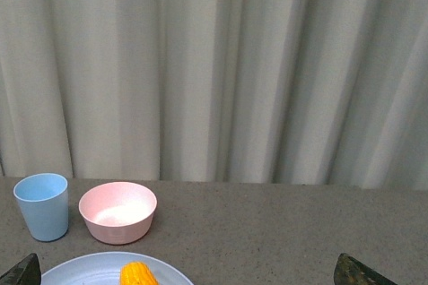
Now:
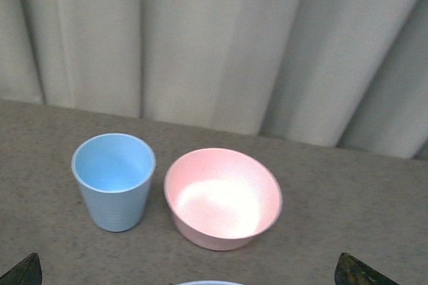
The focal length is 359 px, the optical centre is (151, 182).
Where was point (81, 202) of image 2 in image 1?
[24, 227]
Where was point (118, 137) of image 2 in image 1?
[45, 175]
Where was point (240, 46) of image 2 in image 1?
[125, 117]
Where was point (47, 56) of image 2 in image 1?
[3, 140]
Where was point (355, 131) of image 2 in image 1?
[228, 171]
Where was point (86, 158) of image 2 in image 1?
[24, 189]
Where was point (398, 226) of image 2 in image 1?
[249, 220]
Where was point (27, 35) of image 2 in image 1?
out of view
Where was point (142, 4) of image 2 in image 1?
[63, 100]
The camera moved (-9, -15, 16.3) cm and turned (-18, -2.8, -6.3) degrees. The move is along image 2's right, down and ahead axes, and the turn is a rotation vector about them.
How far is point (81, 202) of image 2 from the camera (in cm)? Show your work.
Same point in image 1: (24, 227)
Lens distortion: small
Corrected for the turn = (24, 227) rotated by (18, 2.8, 6.3) degrees = (44, 100)
Shift in y = 100 - 202 = -102 px
Pixels from centre = 100 - 182 = -82 px
Depth = (focal length × move down - pixels from centre × move ahead) / shift = (359 × (-15) - (-82) × 16.3) / (-102) = (-5385 - (-1336.6)) / (-102) = -4048.4 / (-102) = 39.7 cm
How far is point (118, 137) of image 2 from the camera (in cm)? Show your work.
Same point in image 1: (45, 175)
Lens distortion: small
Corrected for the turn = (45, 175) rotated by (18, 2.8, 6.3) degrees = (66, 47)
Shift in y = 47 - 137 = -90 px
Pixels from centre = 47 - 182 = -135 px
Depth = (focal length × move down - pixels from centre × move ahead) / shift = (359 × (-15) - (-135) × 16.3) / (-90) = (-5385 - (-2200.5)) / (-90) = -3184.5 / (-90) = 35.4 cm
